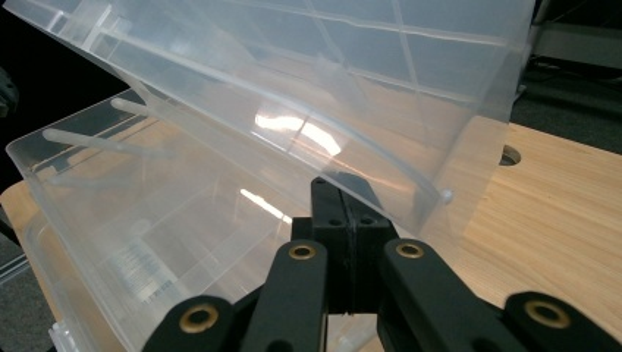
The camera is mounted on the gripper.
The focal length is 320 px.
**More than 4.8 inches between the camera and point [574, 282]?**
yes

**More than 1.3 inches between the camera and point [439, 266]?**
yes

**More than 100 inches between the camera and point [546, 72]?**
no

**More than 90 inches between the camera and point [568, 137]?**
no

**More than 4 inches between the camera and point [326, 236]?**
no

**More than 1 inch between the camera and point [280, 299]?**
yes

